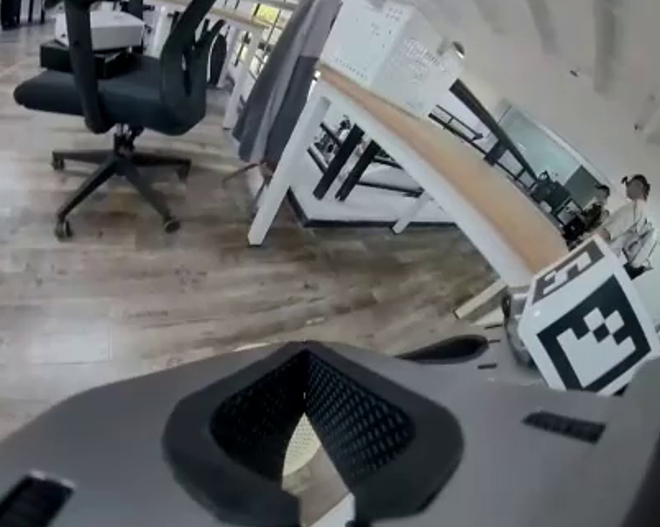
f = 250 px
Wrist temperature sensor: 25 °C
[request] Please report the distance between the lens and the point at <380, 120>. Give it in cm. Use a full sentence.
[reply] The camera's distance to the point at <380, 120> comes out to 46 cm.
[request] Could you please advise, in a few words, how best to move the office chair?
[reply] Roll it gently on its wheels.
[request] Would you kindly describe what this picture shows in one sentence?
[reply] A tilted view of an indoor room with a wood-look floor shows a black office chair, a table with white legs, people in the background, and a grey gripper with black textured parts in the foreground.
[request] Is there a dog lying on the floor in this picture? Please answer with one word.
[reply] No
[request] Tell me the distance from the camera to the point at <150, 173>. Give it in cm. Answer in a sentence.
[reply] Relative to the camera, the point at <150, 173> sits at a depth of 94 cm.
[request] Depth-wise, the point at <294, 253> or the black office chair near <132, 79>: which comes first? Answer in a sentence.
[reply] In the comparison between the point at <294, 253> and the black office chair near <132, 79>, the closer to the camera is the black office chair near <132, 79>.
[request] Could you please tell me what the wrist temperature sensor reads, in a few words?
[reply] It reads 25 °C.
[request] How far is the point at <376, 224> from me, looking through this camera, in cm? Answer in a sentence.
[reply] From where the picture was taken, the point at <376, 224> is about 163 cm away.
